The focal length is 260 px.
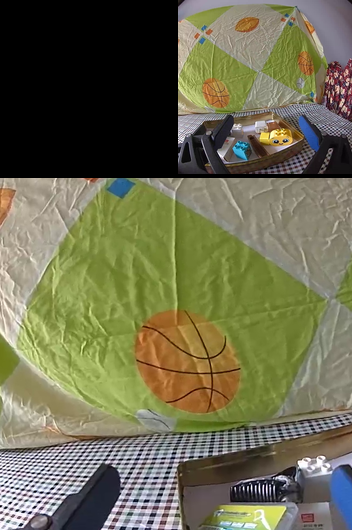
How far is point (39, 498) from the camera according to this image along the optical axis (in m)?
0.28

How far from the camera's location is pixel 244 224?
357mm

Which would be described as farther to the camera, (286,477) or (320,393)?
(320,393)

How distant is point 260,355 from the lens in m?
0.37

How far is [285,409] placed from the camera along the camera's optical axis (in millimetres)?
385

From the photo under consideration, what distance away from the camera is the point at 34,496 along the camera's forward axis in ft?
0.93

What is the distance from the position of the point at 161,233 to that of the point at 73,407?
0.33 metres

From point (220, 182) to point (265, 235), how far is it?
0.400 feet

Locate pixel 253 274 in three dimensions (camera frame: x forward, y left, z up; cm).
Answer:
(36.4, -11.2, 12.4)

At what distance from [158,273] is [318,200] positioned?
309 millimetres

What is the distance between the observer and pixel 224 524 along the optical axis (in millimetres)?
159

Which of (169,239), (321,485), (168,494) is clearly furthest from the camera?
(169,239)

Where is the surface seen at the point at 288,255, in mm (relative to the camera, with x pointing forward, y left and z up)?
(356, -169, 164)

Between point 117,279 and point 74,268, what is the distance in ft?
0.26

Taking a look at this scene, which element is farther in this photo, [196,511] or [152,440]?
[152,440]

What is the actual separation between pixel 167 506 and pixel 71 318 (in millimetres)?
309

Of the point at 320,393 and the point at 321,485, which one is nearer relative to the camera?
the point at 321,485

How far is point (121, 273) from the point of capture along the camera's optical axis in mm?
375

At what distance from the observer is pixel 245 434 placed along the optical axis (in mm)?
397

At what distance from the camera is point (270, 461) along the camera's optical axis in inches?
9.71

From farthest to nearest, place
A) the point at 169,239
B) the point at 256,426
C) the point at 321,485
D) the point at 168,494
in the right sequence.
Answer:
the point at 256,426
the point at 169,239
the point at 168,494
the point at 321,485

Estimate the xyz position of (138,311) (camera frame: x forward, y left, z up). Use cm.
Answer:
(38.0, 5.6, 6.5)

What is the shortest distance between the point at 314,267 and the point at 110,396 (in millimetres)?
394
